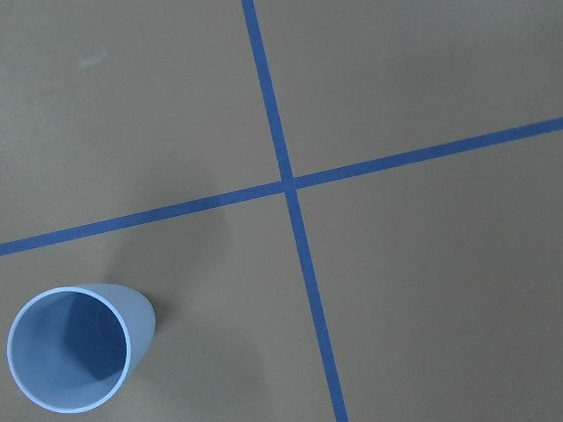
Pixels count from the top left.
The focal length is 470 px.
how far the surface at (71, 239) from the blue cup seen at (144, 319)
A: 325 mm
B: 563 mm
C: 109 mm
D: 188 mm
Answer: C
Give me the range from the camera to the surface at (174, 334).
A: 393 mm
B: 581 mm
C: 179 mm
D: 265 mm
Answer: A
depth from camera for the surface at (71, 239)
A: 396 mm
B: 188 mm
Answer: A
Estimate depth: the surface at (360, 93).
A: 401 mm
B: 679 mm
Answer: A
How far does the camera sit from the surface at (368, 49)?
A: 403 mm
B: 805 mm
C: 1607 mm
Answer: A
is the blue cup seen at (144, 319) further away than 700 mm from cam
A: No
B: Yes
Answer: A
